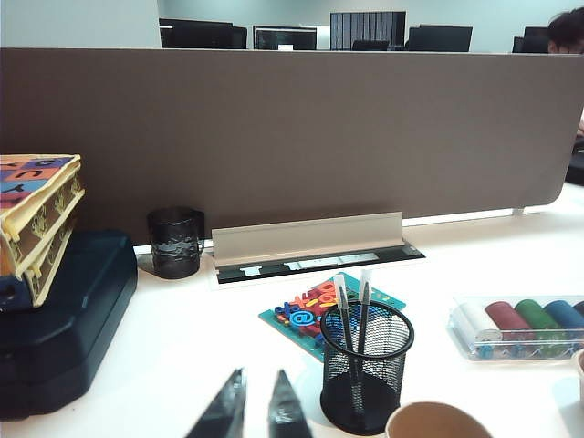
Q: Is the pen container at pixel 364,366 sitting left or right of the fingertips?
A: right
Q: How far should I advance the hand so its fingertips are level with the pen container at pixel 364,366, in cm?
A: 19.7
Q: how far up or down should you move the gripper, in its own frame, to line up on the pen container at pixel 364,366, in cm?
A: down: 21.5
